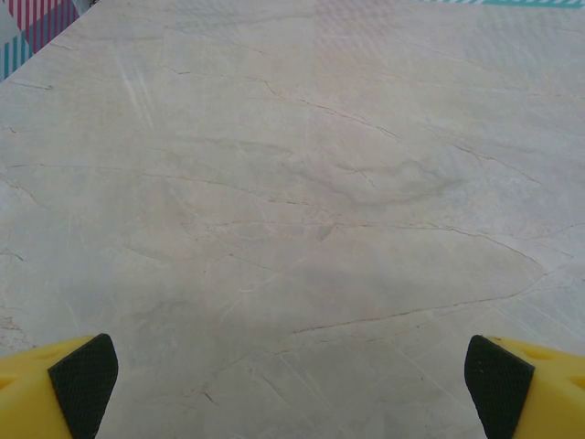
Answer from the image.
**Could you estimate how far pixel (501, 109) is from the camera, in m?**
0.237 metres.

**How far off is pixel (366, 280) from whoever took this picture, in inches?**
6.4 inches.

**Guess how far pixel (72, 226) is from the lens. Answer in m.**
0.185 metres.

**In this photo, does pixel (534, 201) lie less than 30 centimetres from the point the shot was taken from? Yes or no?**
Yes.

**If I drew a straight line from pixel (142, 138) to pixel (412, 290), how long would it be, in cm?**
18.2 centimetres.

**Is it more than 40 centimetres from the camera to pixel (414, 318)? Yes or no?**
No.

